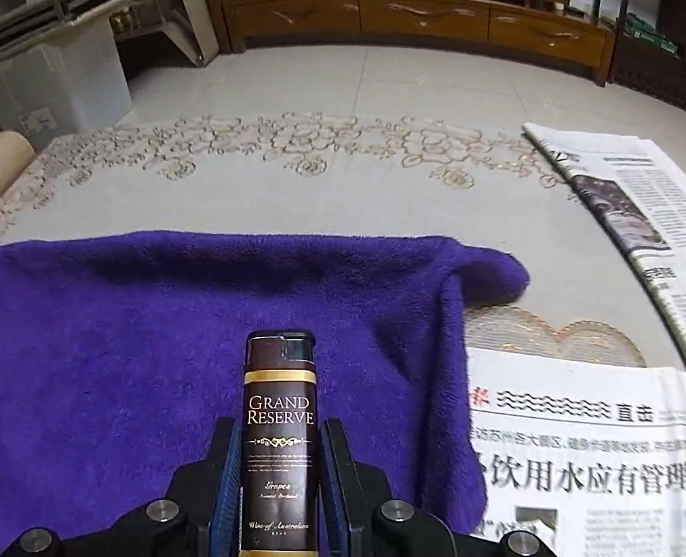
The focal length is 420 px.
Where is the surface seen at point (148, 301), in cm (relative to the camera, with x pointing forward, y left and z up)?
(22.4, 11.3, -1.2)

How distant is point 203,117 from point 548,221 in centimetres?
33.2

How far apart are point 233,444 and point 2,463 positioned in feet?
0.564

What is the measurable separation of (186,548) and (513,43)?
79.53 inches

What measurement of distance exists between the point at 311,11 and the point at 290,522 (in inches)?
76.78

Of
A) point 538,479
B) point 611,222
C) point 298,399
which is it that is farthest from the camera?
point 611,222

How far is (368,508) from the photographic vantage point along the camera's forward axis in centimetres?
7.5

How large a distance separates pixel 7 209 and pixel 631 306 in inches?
21.40

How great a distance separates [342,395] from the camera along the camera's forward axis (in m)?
0.185

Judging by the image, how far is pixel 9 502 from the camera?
0.458 feet

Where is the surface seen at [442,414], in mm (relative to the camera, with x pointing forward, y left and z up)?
(152, -39, -51)

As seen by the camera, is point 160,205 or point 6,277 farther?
point 160,205

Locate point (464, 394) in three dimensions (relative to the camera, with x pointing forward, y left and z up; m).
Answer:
(0.152, -0.048, -0.043)

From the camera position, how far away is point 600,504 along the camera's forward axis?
14.8 centimetres

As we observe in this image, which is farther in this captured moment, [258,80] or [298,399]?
[258,80]

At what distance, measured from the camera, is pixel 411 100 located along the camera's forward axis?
4.323 ft

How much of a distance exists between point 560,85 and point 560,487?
1831mm

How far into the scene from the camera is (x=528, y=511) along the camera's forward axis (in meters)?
0.150

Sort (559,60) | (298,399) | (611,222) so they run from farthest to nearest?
1. (559,60)
2. (611,222)
3. (298,399)

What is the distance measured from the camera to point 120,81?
132.3cm

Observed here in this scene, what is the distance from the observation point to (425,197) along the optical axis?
0.288 metres

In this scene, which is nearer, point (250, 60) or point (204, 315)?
point (204, 315)

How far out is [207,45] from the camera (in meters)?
1.670
